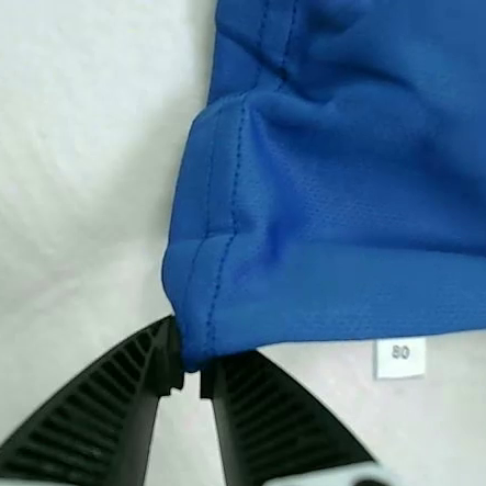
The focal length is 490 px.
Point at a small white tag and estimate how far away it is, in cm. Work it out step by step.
Pixel: (402, 357)
Endpoints: (376, 358), (425, 356)
Apparent span = √((425 − 376)² + (358 − 356)²) = 49 px
True span ≈ 1.7 cm
Depth = focal length × true span / apparent span = 490 × 1.7 / 49 = 17.0 cm
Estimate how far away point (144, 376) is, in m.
0.107
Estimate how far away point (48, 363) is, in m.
0.185
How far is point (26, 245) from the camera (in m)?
0.169
